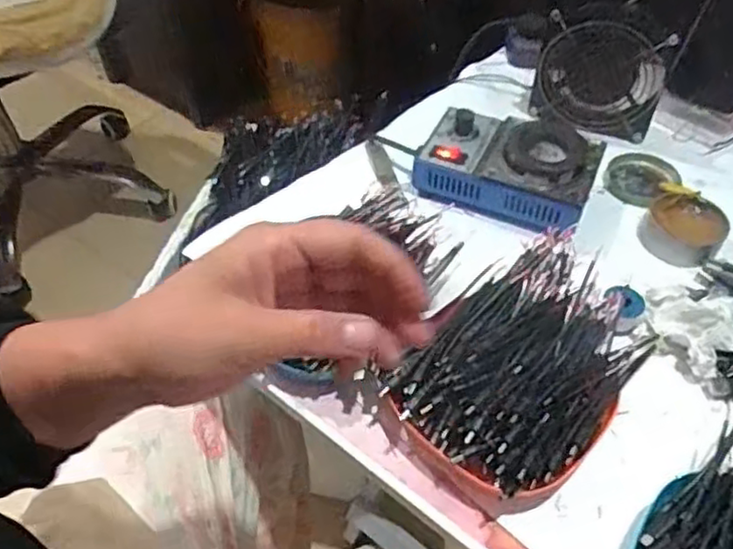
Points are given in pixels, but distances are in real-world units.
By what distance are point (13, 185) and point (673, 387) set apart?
114.3cm

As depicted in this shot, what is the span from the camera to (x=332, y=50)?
1306 millimetres

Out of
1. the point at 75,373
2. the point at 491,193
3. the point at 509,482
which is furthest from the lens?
the point at 491,193

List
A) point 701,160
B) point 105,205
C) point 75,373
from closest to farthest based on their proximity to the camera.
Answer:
point 75,373, point 701,160, point 105,205

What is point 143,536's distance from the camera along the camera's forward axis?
509 millimetres

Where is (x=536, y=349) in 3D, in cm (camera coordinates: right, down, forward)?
(11.1, 4.9, 44.8)

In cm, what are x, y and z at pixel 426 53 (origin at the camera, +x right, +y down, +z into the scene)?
(8.9, -32.8, 101.7)

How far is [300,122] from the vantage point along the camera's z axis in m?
1.04

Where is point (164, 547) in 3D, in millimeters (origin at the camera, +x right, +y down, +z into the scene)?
(-149, 201, 504)

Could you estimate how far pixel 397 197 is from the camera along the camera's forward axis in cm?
56.5

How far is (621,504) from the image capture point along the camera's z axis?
43.4 centimetres

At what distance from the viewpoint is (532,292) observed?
0.48m

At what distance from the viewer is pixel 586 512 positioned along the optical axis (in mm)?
431

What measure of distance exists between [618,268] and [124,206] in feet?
3.38

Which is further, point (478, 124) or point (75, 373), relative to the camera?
point (478, 124)

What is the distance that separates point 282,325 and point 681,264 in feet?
1.35

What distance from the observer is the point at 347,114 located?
105.5 cm

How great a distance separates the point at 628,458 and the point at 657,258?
19.9 centimetres

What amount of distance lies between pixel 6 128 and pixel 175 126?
347 millimetres

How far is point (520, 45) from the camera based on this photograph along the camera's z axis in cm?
78.9

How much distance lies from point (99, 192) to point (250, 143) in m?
0.39

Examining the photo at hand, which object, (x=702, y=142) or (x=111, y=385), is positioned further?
(x=702, y=142)

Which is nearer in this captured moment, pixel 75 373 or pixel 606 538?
pixel 75 373
